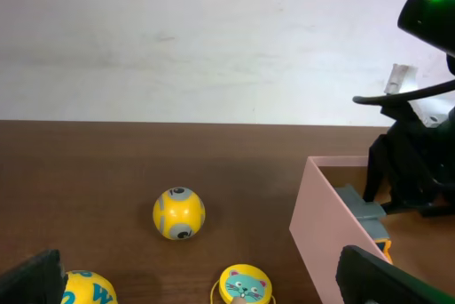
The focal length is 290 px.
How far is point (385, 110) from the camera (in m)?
0.287
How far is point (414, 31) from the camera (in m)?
0.198
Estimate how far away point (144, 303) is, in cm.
26.3
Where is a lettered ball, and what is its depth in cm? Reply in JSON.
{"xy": [178, 214], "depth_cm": 30.5}
